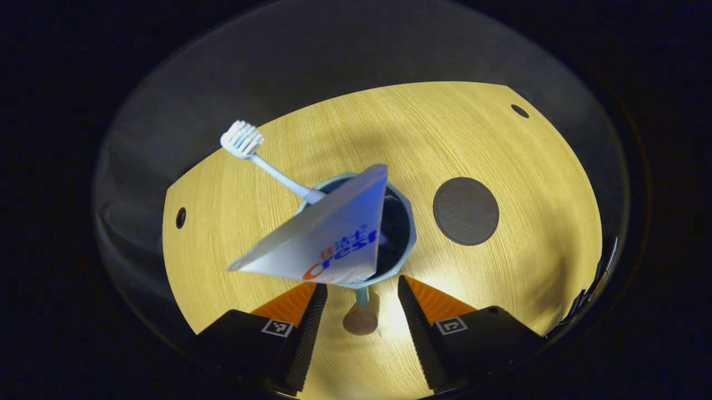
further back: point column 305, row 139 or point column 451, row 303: Point column 305, row 139
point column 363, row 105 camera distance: 13.9 inches
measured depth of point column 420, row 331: 2.6 inches
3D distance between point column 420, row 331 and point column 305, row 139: 15.7 inches
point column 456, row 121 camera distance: 13.1 inches
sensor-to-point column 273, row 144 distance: 14.2 inches
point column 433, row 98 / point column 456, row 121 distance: 3.6 inches
